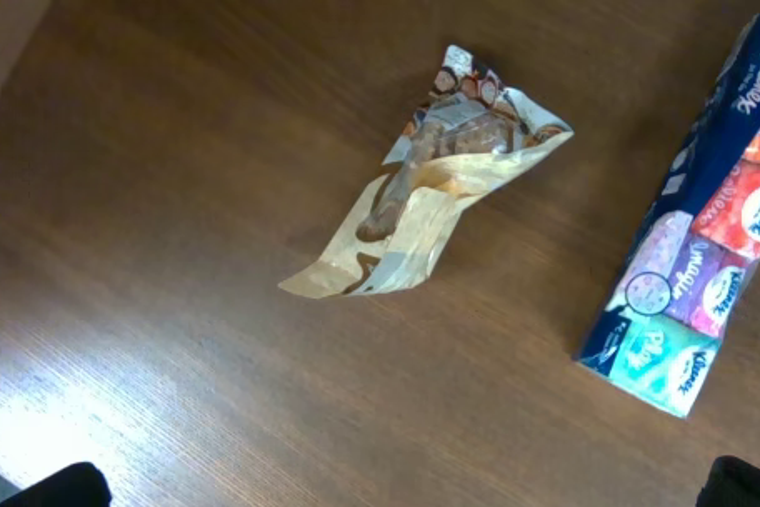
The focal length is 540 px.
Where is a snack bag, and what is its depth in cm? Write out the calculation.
Position in the image: (482, 132)
Edges: (367, 293), (511, 89)
Span in the image = sqrt((511 - 367)**2 + (293 - 89)**2) = 250 px
Actual span ~ 16.6 cm
Depth = focal length * actual span / span in the image = 540 * 16.6 / 250 = 35.9 cm
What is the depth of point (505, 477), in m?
0.396
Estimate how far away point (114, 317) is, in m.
0.440
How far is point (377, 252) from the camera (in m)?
0.363
